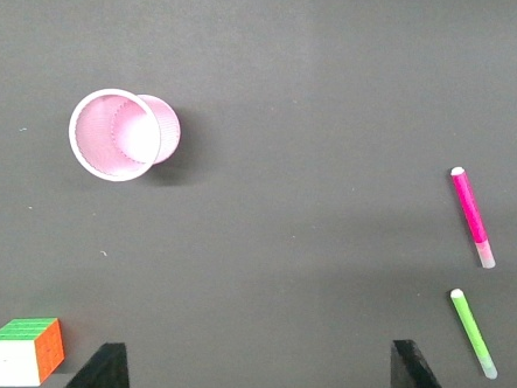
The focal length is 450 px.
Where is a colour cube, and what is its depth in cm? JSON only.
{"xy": [25, 350], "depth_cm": 53.3}
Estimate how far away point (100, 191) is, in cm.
55.2
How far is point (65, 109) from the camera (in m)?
0.532
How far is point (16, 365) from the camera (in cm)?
53.8
